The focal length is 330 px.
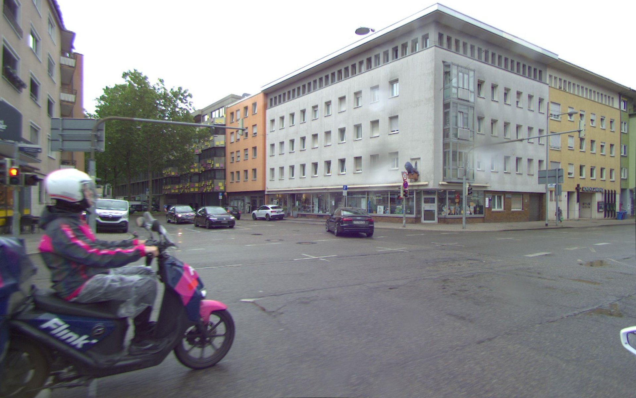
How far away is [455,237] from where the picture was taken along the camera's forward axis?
1388cm

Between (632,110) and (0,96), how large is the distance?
62179 mm

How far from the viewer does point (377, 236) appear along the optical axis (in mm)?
14439

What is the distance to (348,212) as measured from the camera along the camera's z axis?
15328mm

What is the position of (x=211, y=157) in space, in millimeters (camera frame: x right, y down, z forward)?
(-17019, -6553, 50737)

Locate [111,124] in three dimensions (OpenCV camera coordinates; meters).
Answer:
(-30.06, -10.59, 46.94)

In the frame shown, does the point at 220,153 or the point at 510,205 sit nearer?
the point at 510,205

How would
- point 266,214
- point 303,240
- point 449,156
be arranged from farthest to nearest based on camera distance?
1. point 266,214
2. point 449,156
3. point 303,240

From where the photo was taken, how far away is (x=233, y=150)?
47507mm

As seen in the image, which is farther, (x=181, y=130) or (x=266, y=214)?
(x=181, y=130)

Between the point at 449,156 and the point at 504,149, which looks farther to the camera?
the point at 504,149

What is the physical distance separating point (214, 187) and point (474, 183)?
3734 centimetres

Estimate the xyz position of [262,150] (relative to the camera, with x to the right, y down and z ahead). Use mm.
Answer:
(-7397, -6223, 41651)

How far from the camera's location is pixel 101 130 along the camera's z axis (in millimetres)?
14516

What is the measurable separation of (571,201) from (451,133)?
2136 cm

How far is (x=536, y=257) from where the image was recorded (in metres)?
8.85

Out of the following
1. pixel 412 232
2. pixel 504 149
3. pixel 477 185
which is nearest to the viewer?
pixel 412 232

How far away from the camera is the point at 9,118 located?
42.0ft

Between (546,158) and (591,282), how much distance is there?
3310 centimetres

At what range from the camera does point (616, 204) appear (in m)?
41.5

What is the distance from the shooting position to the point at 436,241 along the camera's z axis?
1249 centimetres

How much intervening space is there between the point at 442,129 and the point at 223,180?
1375 inches

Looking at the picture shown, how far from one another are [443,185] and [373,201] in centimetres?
650
